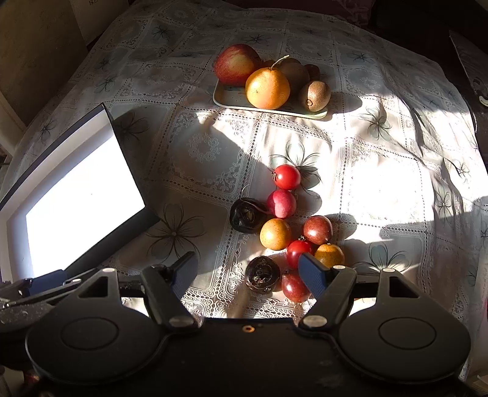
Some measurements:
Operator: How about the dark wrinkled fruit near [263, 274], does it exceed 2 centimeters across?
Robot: yes
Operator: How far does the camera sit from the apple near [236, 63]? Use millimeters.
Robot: around 297 millimeters
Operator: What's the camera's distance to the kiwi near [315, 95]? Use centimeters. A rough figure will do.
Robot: around 30 centimeters
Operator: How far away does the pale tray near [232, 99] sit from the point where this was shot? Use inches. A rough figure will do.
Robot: around 13 inches
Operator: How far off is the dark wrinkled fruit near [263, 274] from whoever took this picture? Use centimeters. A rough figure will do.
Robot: around 23 centimeters
